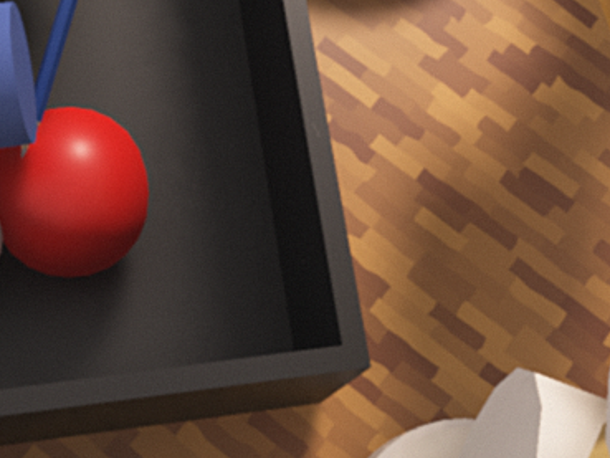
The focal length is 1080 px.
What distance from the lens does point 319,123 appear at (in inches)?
16.87

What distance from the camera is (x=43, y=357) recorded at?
1.651 feet

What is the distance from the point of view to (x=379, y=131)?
1.843 ft

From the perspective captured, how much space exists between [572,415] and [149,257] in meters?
0.27

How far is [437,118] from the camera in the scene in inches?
22.38

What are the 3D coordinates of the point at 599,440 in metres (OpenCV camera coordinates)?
(0.079, 0.057, 0.299)

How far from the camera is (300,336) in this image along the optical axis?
499 millimetres

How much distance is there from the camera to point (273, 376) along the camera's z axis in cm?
39.9

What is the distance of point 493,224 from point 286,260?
0.12 metres

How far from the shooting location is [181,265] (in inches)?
20.65

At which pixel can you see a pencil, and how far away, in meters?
[61,27], 0.452 meters

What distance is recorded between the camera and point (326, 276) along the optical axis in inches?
16.57

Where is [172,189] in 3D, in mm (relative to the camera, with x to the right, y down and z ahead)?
(-66, -20, 534)
